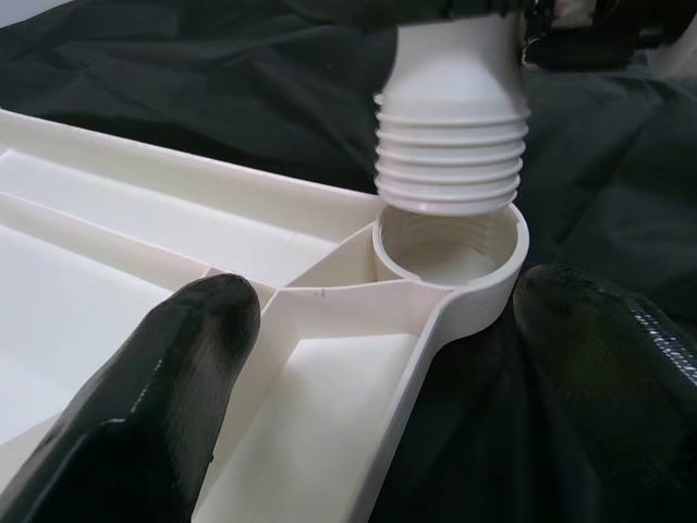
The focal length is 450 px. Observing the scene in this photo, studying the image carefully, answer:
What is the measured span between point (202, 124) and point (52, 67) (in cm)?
17.1

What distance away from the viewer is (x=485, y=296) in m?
0.127

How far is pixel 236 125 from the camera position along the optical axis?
24.3 cm

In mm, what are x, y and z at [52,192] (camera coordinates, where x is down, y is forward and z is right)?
(-37, 240, -163)

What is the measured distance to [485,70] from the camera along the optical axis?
0.100 m

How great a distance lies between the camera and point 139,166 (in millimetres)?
220

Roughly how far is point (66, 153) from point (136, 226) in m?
0.077

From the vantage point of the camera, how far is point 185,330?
0.068m

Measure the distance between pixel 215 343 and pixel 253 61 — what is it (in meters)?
0.252

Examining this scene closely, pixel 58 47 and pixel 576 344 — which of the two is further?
pixel 58 47

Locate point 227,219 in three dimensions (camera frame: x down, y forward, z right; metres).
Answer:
(-0.019, 0.207, -0.058)

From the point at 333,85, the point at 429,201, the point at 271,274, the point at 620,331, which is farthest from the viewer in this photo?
the point at 333,85

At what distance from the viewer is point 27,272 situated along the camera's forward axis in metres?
0.196

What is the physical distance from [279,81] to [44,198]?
0.144 m

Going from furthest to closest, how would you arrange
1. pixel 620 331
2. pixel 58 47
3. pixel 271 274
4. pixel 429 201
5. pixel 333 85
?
pixel 58 47 → pixel 333 85 → pixel 271 274 → pixel 429 201 → pixel 620 331

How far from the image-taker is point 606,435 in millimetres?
71

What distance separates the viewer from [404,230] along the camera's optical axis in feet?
0.532

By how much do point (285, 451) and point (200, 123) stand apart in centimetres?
19.4

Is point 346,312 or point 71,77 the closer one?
point 346,312

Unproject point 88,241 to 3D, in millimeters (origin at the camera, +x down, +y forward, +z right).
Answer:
(-9, 195, -116)

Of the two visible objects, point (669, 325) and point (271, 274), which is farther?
point (271, 274)

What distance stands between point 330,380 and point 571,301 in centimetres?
7.9

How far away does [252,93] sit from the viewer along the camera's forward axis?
0.260 metres
